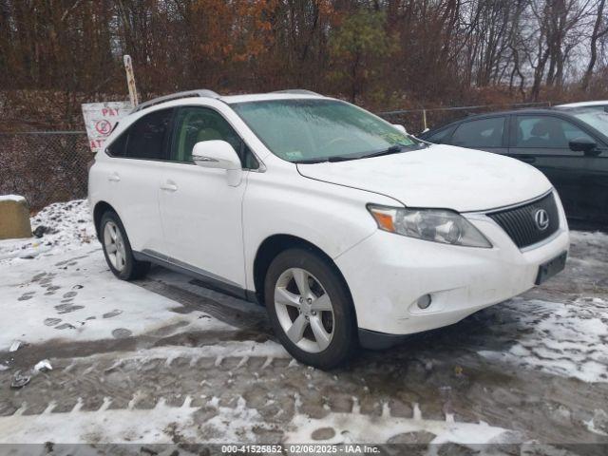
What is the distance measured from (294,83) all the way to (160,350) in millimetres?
11529

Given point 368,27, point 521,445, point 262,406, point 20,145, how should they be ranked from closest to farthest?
point 521,445 < point 262,406 < point 20,145 < point 368,27

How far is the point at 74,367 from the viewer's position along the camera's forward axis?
367 centimetres

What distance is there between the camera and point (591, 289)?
14.6 feet

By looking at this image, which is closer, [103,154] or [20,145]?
[103,154]

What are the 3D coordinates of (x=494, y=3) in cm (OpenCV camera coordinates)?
(971, -1146, 2714)

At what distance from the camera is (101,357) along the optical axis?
3770mm

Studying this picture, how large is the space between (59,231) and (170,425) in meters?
5.81

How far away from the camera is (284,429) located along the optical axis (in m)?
2.80

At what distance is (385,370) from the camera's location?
10.8ft

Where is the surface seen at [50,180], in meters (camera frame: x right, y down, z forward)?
(-4.45, -0.83, 9.35)

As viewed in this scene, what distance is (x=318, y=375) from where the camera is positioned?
3287 mm

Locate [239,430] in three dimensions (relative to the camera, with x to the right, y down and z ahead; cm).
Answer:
(-34, 107, 281)

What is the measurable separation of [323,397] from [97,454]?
123cm

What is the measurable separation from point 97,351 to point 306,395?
5.59 ft

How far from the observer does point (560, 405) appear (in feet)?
9.34

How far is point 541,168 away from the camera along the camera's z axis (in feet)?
19.8

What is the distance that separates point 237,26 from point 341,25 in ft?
9.63

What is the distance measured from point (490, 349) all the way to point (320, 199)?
1.51 meters

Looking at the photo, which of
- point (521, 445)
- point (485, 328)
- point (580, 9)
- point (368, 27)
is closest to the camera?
point (521, 445)

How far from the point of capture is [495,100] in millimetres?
21141

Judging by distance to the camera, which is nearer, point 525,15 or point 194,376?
point 194,376
